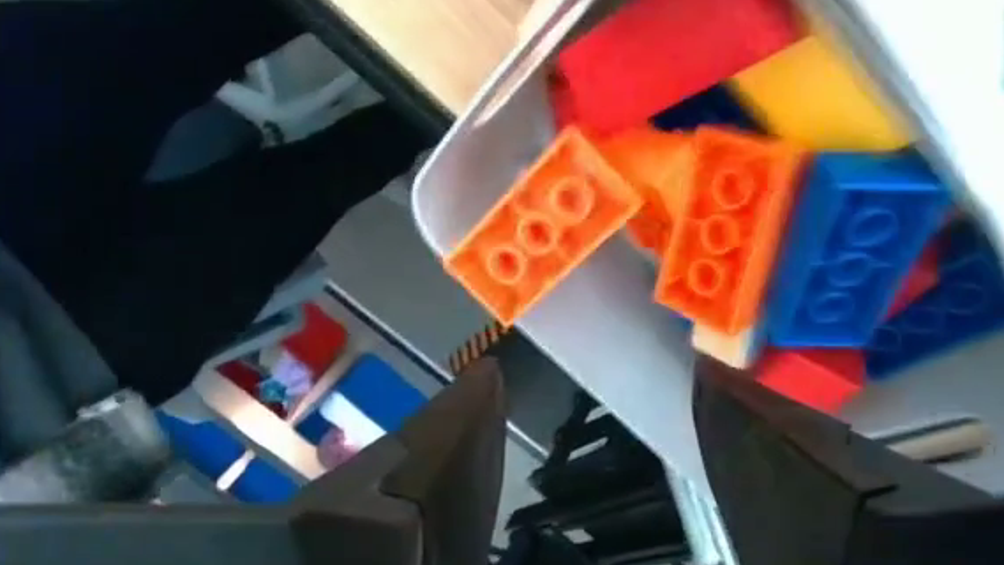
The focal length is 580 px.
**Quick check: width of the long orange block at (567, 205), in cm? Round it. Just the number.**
3

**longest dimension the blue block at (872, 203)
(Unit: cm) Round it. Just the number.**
7

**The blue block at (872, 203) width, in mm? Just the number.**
38

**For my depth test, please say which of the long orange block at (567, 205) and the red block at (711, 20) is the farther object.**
long orange block

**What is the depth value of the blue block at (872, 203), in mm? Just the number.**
163

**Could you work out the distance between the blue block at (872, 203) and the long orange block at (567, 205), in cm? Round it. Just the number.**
9

